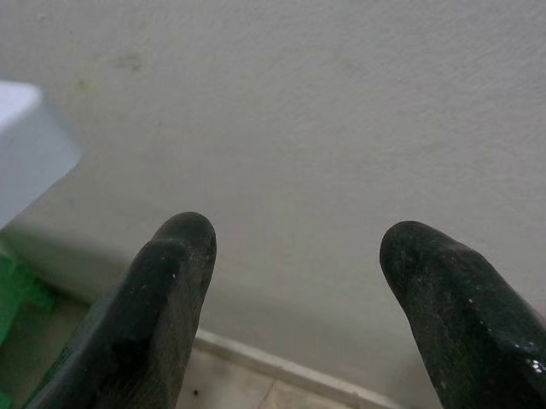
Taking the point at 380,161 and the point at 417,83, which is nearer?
the point at 417,83

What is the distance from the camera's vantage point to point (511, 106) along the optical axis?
0.219 metres

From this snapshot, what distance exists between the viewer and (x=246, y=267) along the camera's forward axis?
47.8 centimetres

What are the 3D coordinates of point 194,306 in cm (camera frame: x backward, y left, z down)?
(-8.4, 2.0, 2.5)

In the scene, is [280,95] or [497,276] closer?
[497,276]

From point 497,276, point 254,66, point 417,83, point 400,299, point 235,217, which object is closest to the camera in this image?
point 497,276

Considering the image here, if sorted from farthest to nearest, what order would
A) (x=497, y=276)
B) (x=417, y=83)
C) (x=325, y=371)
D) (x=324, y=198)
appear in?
1. (x=325, y=371)
2. (x=324, y=198)
3. (x=417, y=83)
4. (x=497, y=276)

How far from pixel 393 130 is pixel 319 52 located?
79mm

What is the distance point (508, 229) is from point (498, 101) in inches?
4.73

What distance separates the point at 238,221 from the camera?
40.6cm

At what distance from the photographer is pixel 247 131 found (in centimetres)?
30.6

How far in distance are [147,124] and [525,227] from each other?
350 mm

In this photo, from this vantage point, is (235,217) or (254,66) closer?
(254,66)

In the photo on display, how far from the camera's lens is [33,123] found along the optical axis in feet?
0.640

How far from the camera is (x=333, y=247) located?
1.252 feet

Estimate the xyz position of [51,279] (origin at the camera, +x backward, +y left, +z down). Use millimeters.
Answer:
(-865, 563, 187)

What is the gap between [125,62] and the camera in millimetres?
298

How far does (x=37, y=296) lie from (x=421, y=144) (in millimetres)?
983

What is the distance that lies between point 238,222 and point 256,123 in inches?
5.79

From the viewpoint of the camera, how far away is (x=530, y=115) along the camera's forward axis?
219mm

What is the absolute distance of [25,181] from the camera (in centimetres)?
19.3

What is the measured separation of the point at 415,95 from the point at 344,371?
0.573 meters

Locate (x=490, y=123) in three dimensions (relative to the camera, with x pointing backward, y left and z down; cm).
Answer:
(-23.1, -14.2, -5.4)
